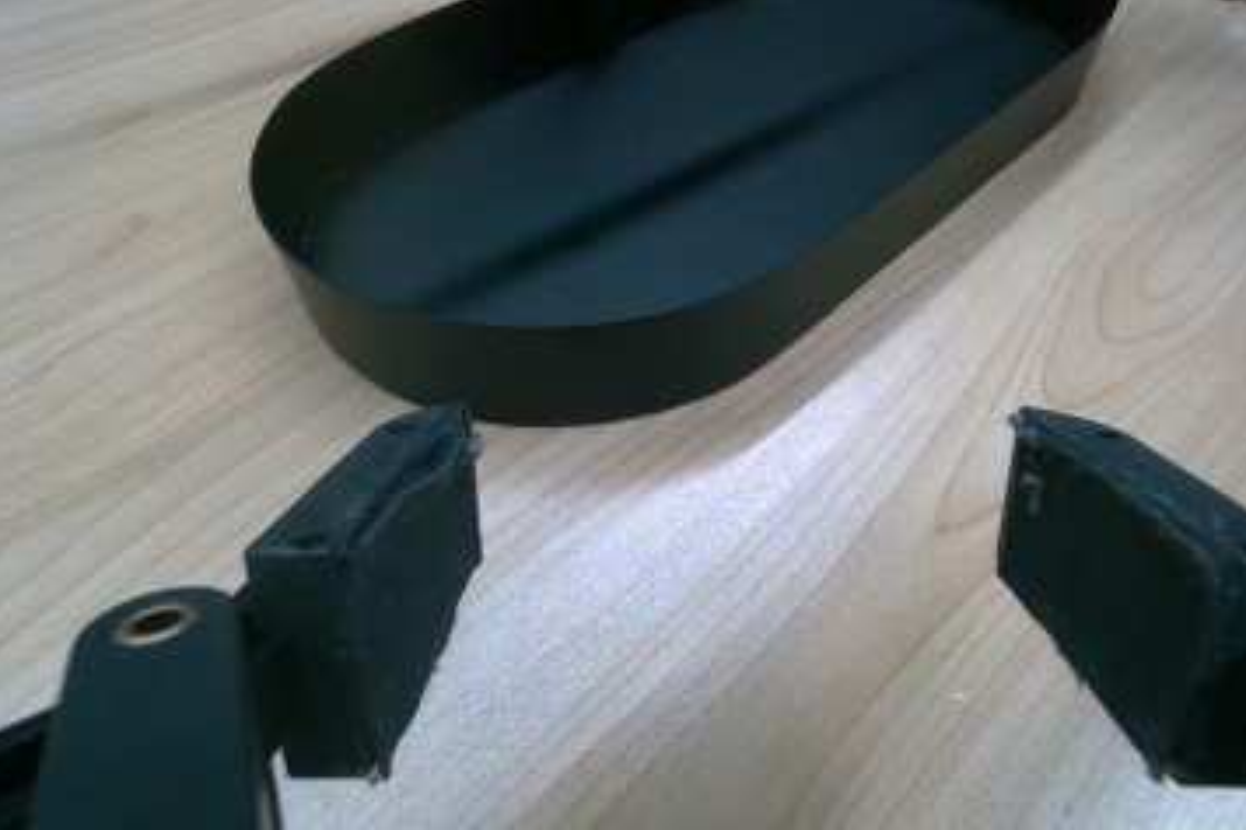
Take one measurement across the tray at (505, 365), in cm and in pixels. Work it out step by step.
Physical size ≈ 18.0 cm
Edges: (257, 208), (953, 208)
Size in the image = 953 − 257 = 696 px
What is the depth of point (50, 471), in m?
0.161
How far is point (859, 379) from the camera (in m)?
0.178
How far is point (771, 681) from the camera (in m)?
0.132
